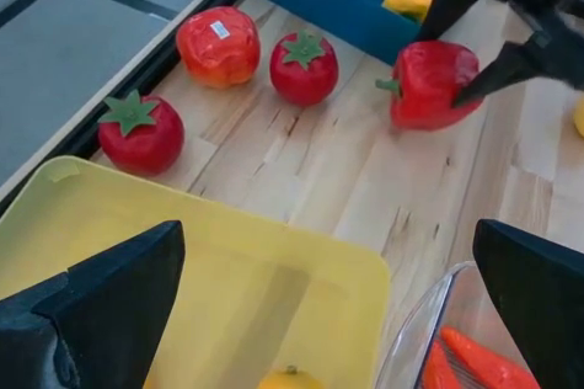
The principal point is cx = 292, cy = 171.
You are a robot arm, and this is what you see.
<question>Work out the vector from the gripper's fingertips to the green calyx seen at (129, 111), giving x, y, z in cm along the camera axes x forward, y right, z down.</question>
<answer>20.4, -13.9, -6.6</answer>
